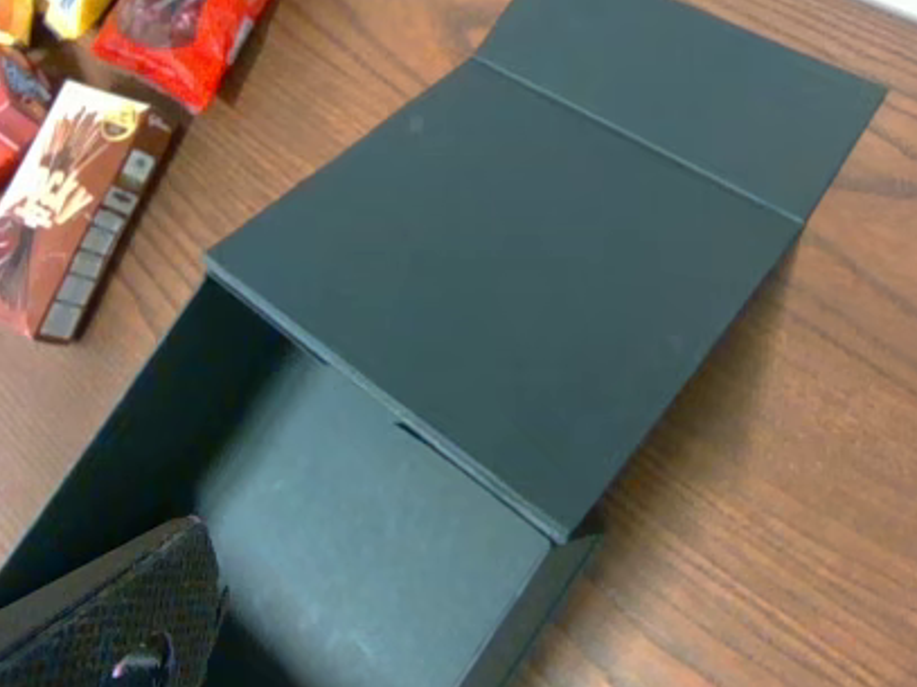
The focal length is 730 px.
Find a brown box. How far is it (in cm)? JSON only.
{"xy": [75, 194], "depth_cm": 41.4}
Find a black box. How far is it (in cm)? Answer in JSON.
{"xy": [435, 345], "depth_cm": 29.9}
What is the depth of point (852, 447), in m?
0.310
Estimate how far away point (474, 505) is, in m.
0.343
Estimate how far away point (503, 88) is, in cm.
38.9
